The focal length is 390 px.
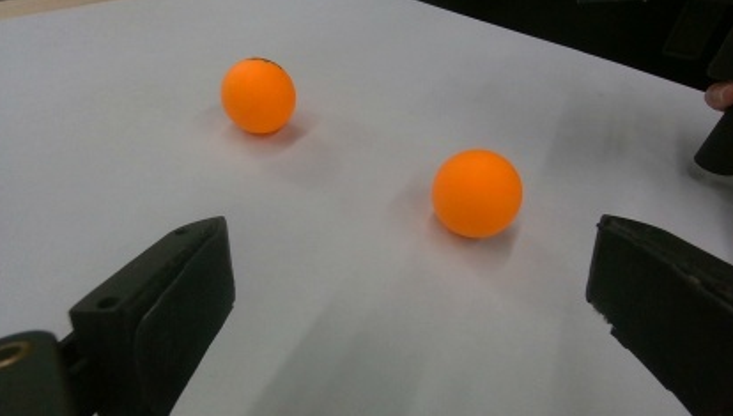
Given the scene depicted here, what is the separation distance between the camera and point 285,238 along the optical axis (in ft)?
0.565

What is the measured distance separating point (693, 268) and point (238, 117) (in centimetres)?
19.7

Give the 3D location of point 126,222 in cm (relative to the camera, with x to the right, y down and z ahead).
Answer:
(-10.5, 0.6, 16.7)

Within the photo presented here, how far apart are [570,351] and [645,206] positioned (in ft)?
0.400

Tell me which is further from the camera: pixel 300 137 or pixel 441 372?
pixel 300 137

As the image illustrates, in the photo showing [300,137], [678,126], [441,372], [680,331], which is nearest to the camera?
[680,331]

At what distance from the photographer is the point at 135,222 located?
0.168 m

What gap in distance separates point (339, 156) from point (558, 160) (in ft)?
0.458

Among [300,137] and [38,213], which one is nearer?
[38,213]

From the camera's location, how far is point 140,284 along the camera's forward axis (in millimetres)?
60

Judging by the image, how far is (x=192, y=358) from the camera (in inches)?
2.83

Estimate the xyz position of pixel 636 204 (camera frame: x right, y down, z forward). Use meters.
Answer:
(0.157, -0.002, 0.220)

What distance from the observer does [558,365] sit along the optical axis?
144 mm

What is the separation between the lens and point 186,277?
0.231 feet

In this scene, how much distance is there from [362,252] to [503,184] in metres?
0.067

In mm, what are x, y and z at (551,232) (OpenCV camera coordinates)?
(95, 13, 195)

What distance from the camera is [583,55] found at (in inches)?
14.84

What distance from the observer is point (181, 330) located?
0.226 feet

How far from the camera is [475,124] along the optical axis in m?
0.259

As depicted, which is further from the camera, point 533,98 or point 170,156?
point 533,98

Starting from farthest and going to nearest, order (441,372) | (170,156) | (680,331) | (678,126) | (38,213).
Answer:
1. (678,126)
2. (170,156)
3. (38,213)
4. (441,372)
5. (680,331)

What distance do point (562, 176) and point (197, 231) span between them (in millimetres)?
216

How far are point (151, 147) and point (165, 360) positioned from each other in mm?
171
